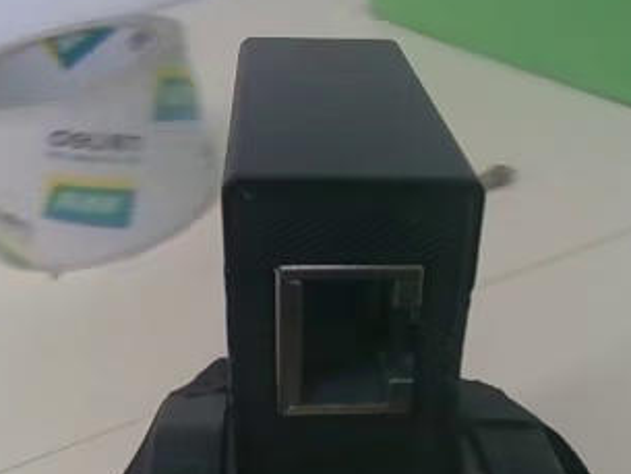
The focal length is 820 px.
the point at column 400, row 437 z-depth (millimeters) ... 72
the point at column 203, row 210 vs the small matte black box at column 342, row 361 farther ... point at column 203, row 210
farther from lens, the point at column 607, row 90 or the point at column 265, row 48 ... point at column 607, row 90
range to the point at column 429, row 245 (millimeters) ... 68
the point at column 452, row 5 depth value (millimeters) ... 405
